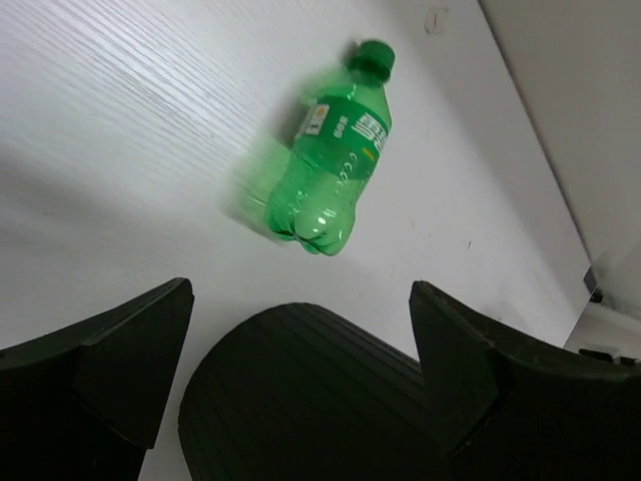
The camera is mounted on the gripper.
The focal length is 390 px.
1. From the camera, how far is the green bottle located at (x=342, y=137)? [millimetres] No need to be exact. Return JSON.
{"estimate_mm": 256}
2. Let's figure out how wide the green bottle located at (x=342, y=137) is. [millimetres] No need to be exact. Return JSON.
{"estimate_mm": 57}
